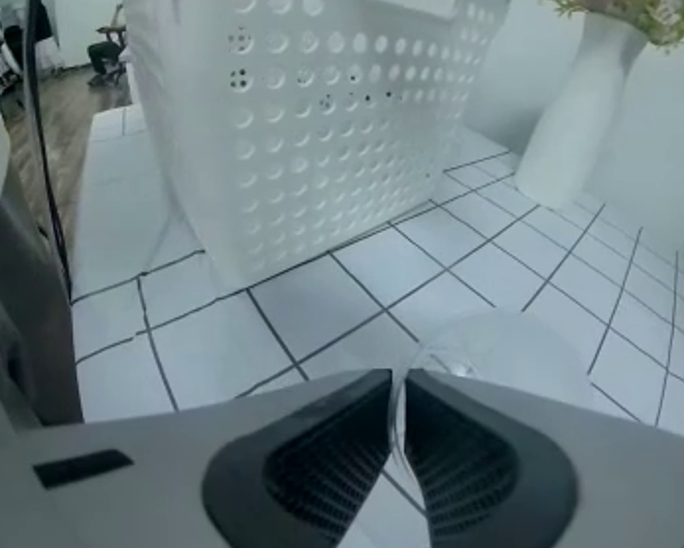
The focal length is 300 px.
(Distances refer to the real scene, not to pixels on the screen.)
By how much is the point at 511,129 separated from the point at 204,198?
0.64 m

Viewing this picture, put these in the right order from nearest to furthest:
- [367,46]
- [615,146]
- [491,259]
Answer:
[367,46], [491,259], [615,146]

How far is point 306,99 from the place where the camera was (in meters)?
0.14

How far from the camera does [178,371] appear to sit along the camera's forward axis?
6.88 inches

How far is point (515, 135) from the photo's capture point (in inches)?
20.81

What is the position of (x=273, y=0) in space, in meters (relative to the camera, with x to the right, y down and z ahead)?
(-0.033, -0.104, 0.089)

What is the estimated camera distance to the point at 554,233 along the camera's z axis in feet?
0.96

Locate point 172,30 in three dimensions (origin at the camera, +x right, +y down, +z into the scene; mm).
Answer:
(-69, -87, 86)

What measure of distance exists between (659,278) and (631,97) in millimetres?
328

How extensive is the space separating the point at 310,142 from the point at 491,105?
1.998 feet

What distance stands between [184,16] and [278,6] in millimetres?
37

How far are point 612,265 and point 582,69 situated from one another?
23.2 centimetres

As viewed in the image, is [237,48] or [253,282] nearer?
[237,48]

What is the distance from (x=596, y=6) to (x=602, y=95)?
99 mm

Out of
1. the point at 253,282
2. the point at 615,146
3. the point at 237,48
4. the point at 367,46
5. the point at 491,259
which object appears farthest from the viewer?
the point at 615,146

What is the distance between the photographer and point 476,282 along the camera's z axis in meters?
0.24

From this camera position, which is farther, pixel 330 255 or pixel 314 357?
pixel 330 255

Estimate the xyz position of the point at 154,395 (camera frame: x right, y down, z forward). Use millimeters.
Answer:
(-109, 72, 163)

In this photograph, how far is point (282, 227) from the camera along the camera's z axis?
197 mm

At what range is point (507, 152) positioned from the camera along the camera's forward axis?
1.495ft

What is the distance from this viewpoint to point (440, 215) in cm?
30.1

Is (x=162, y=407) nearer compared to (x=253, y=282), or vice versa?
(x=162, y=407)

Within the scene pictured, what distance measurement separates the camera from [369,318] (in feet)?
0.69
